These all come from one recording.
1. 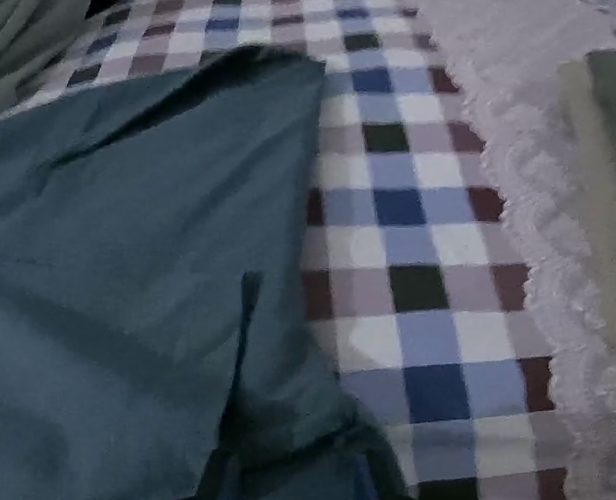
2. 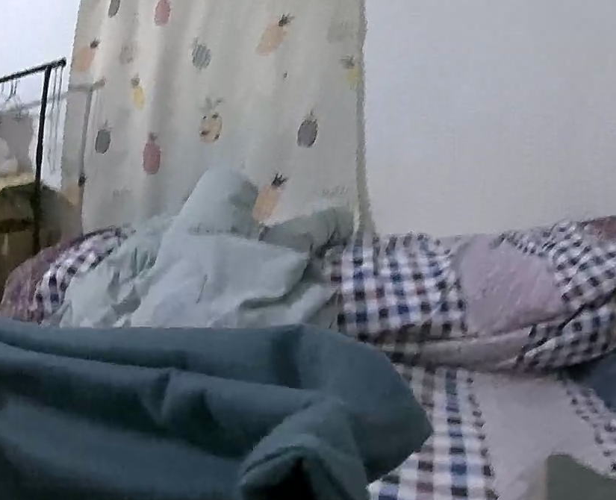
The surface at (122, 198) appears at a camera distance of 163.4 centimetres.
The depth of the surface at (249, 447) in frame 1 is 14.0 centimetres.
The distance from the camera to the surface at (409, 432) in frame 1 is 15.6 centimetres.
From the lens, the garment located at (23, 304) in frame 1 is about 17.6 centimetres away.
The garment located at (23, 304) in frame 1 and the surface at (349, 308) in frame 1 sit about 14.4 centimetres from each other.
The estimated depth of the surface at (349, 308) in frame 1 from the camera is 18.8 centimetres.
